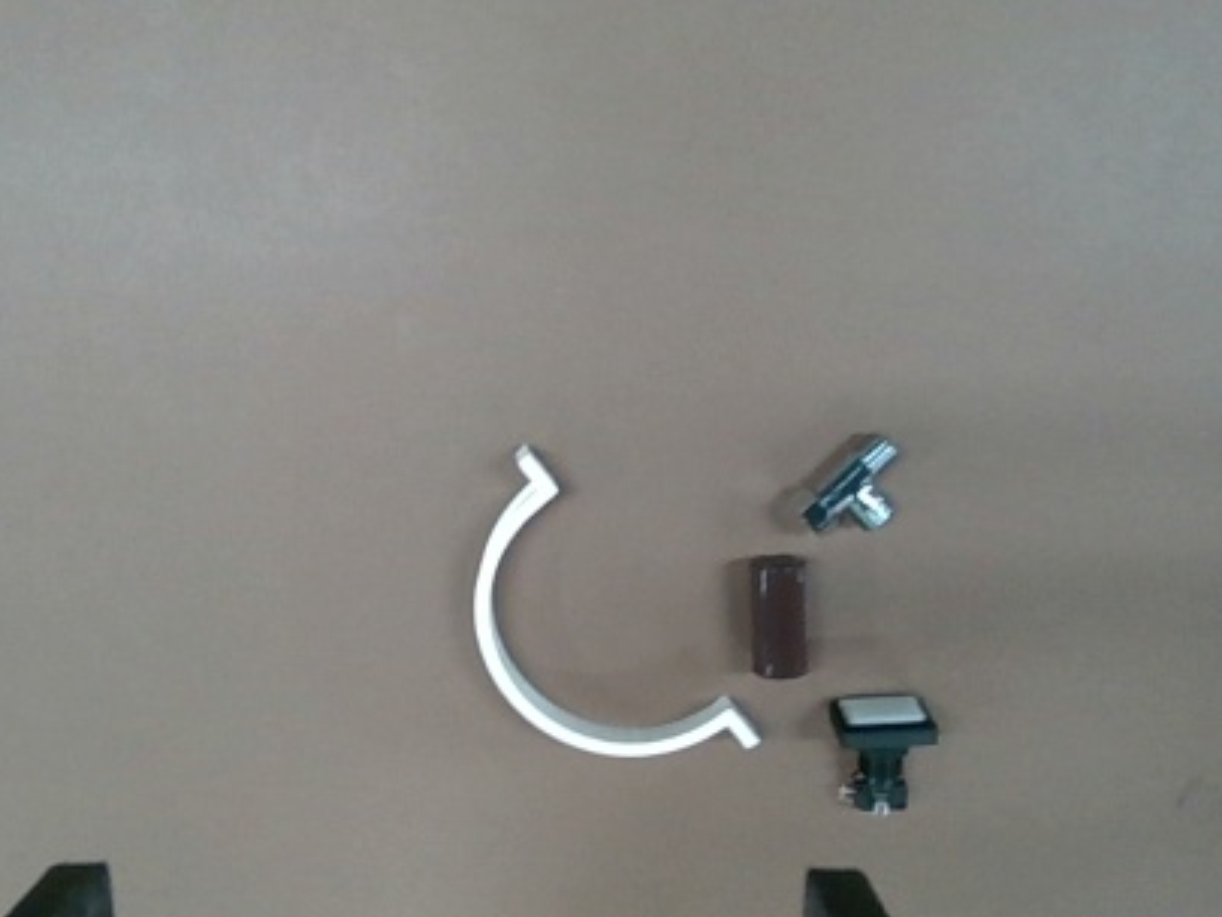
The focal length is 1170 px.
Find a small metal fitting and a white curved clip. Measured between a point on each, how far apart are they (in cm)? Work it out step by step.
Small metal fitting: at (846, 496), depth ≈ 59.6 cm
White curved clip: at (719, 719), depth ≈ 61.9 cm
Difference in the image plane ≈ 13.3 cm
Depth difference = 61.9 − 59.6 = 2.3 cm
Distance = √(difference in the image plane² + depth difference²) = √(13.3² + 2.3²) = 13.5 cm
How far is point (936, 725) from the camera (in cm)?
60.3
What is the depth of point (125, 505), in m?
0.633
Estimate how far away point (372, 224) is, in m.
0.600
